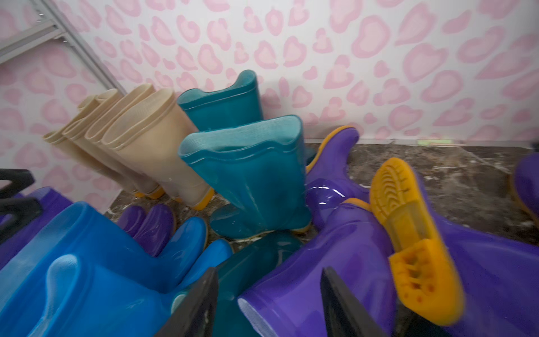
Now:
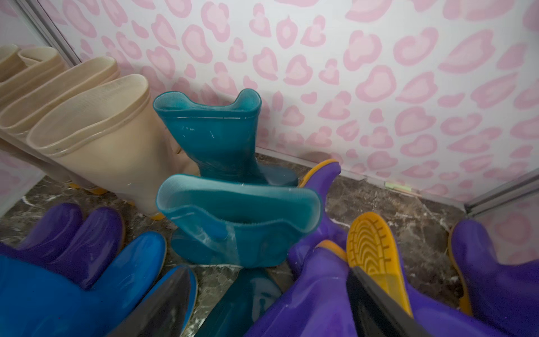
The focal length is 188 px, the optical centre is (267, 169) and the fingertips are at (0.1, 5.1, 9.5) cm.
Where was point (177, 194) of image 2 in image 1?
[192, 147]
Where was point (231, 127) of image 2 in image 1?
[237, 104]
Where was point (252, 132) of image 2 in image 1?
[255, 105]
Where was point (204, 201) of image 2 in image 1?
[212, 146]
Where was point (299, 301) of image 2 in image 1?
[321, 243]
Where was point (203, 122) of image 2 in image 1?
[215, 106]
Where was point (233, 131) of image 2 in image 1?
[239, 107]
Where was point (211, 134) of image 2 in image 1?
[223, 114]
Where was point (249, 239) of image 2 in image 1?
[256, 178]
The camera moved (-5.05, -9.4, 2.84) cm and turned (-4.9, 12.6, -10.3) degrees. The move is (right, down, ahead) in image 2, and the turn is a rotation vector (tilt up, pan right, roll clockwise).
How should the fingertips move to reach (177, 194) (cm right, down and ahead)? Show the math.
Match in image 1: (192, 147)
Lens distortion: small
With the camera's turn undone = (192, 147) rotated by (4.9, -12.6, 10.3) degrees = (145, 108)
Parallax in y = 108 - 194 = -86 px
Pixels from centre = 108 - 169 = -61 px
Depth = (focal length * move down - pixels from centre * move ahead) / parallax = (188 * (-9.4) - (-61) * 2.84) / (-86) = (-1767.2 - (-173.24)) / (-86) = -1593.96 / (-86) = 18.5 cm
Right of the camera: about -8.9 cm
Down from the camera: about 2.3 cm
From the fingertips = (right, down, depth) - fingertips = (-8.9, 2.3, 18.5) - (0.1, 5.1, 9.5) = (-9.0, -2.8, 9.0) cm
Between the fingers? no
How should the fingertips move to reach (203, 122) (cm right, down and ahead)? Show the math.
Match in image 1: (215, 106)
Lens distortion: small
With the camera's turn undone = (215, 106) rotated by (4.9, -12.6, 10.3) degrees = (180, 68)
Parallax in y = 68 - 122 = -54 px
Pixels from centre = 68 - 169 = -101 px
Depth = (focal length * move down - pixels from centre * move ahead) / parallax = (188 * (-9.4) - (-101) * 2.84) / (-54) = (-1767.2 - (-286.84)) / (-54) = -1480.36 / (-54) = 27.4 cm
Right of the camera: about -9.3 cm
Down from the camera: about -6.3 cm
From the fingertips = (right, down, depth) - fingertips = (-9.3, -6.3, 27.4) - (0.1, 5.1, 9.5) = (-9.4, -11.4, 17.9) cm
Between the fingers? no
